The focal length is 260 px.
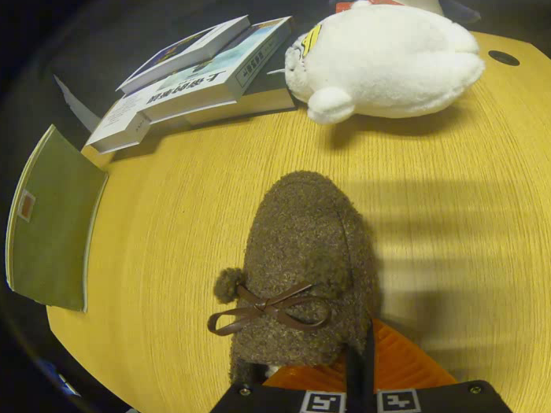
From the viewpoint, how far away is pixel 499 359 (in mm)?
104

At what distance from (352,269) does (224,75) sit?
26.5 cm

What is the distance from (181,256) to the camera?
0.26 m

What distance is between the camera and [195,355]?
0.21m

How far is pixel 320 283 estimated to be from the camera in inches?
4.50

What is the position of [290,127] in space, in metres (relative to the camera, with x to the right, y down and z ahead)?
(0.012, -0.100, 0.279)

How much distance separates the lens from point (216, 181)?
284 mm

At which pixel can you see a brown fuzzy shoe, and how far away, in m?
(307, 267), 0.120 m

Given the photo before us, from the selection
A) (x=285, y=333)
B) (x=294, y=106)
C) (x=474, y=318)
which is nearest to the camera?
(x=285, y=333)

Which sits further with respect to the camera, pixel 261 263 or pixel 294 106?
pixel 294 106

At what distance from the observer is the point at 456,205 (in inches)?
6.81

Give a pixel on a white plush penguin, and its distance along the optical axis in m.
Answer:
(386, 59), 0.155 m

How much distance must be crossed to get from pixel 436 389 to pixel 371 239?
148 millimetres

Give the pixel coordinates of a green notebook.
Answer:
[52,219]

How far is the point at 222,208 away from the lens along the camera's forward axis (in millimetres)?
264

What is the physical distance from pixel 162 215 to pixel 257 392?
0.891 feet

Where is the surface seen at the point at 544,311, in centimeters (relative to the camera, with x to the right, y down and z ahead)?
(20.1, 9.7, 10.2)

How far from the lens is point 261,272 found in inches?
5.13

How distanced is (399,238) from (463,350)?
0.12 metres

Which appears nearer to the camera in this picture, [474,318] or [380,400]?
[380,400]

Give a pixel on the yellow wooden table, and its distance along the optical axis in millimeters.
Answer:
[520, 243], 135 millimeters
